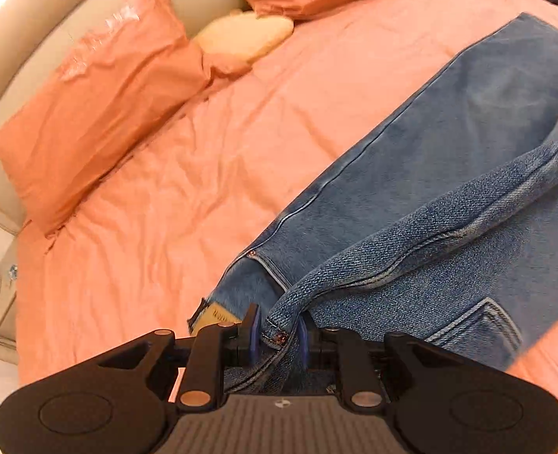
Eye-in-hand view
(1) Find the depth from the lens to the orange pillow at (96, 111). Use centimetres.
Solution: Roughly 48.3 centimeters
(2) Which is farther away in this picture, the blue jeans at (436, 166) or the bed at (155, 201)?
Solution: The bed
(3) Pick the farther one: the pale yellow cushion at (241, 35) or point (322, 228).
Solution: The pale yellow cushion at (241, 35)
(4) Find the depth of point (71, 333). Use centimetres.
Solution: Roughly 38.5 centimeters
